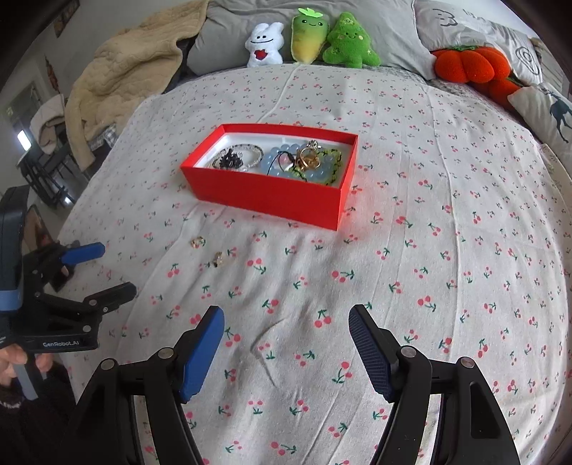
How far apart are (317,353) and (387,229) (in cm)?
13.3

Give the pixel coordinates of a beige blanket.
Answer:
(125, 72)

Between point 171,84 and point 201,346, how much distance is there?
0.974 metres

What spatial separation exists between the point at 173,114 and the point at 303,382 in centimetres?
62.8

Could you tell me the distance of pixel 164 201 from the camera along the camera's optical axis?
0.849 ft

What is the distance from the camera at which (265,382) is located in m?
0.141

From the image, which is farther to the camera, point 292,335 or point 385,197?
point 385,197

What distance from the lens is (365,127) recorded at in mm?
288

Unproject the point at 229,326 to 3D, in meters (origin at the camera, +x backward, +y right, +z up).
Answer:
(-0.171, -0.048, -0.062)

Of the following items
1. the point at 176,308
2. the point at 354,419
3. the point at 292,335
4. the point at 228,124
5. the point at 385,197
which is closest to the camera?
the point at 354,419

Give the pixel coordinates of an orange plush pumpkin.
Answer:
(468,64)

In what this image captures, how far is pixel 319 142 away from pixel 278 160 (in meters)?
0.052

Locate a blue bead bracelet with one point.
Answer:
(275, 167)

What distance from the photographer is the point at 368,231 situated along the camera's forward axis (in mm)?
201

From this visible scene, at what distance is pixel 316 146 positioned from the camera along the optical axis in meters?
0.210

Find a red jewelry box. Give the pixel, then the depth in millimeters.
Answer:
(264, 193), 203 millimeters

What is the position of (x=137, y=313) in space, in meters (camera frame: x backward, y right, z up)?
(-0.183, -0.154, -0.063)

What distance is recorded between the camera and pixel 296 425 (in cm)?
12.0

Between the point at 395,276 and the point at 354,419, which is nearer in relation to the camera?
the point at 354,419

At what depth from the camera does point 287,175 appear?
0.201 m

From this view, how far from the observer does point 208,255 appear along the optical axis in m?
0.216
